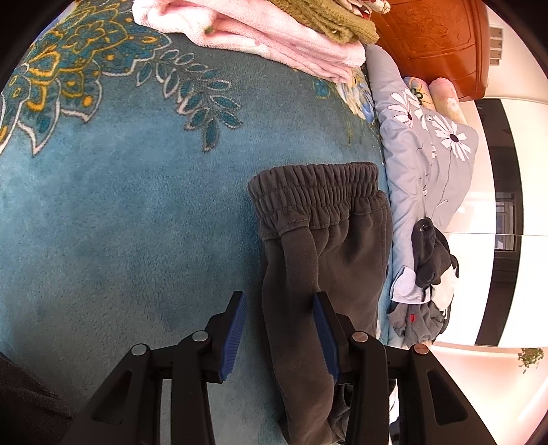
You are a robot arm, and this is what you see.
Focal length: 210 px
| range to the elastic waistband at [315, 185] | 141 mm |
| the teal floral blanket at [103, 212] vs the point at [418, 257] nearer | the teal floral blanket at [103, 212] |
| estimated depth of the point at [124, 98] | 85 mm |
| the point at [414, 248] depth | 401 mm |
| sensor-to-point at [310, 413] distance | 145 mm |
